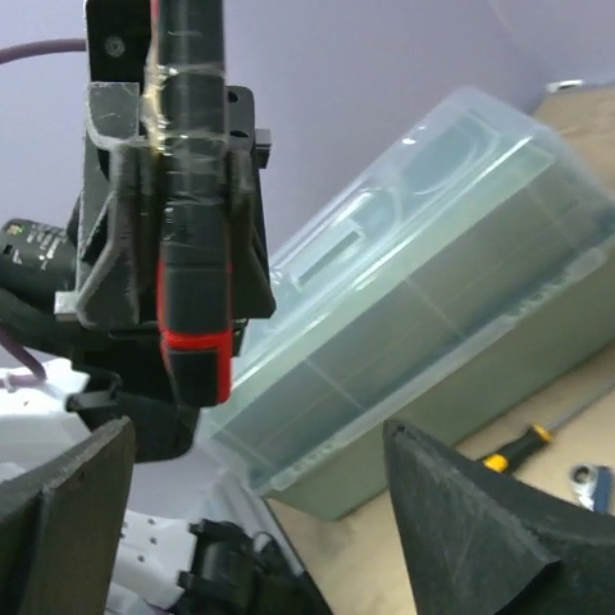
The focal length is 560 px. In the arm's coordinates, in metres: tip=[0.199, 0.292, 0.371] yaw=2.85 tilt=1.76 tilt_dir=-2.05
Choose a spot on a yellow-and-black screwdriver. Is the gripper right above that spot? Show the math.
Yellow-and-black screwdriver: at (510, 455)
Spot straight below the gripper: right of the picture
Offset right in the picture ≈ -0.026 m
Offset up in the picture ≈ 0.232 m
Picture right, in the arm's axes = (cos(yaw), sin(yaw)) = (cos(2.85), sin(2.85)) = (-0.958, 0.287)
Picture up, in the arm's axes = (-sin(yaw), cos(yaw)) = (-0.287, -0.958)
Move = offset right · picture right + offset up · picture up = -0.026 · (-0.958, 0.287) + 0.232 · (-0.287, -0.958) = (-0.042, -0.230) m
Target = tip + move = (0.199, 0.292) + (-0.042, -0.230) = (0.157, 0.062) m
Distance to move = √((-0.042)² + (-0.230)²) = 0.234 m
Lined up (within 0.02 m)? 0.234 ≥ 0.02, so no
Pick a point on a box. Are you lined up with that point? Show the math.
Box: at (465, 276)
Spot straight below the gripper: right of the picture
Offset right in the picture ≈ 0.041 m, after correcting for the viewing angle (in raw pixels, the point is left of the landing spot)
Offset up in the picture ≈ 0.280 m
Picture right, in the arm's axes = (cos(yaw), sin(yaw)) = (cos(2.85), sin(2.85)) = (-0.958, 0.287)
Picture up, in the arm's axes = (-sin(yaw), cos(yaw)) = (-0.287, -0.958)
Move = offset right · picture right + offset up · picture up = 0.041 · (-0.958, 0.287) + 0.280 · (-0.287, -0.958) = (-0.120, -0.256) m
Target = tip + move = (0.199, 0.292) + (-0.120, -0.256) = (0.079, 0.036) m
Distance to move = √((-0.120)² + (-0.256)²) = 0.283 m
Lined up (within 0.02 m)? 0.283 ≥ 0.02, so no
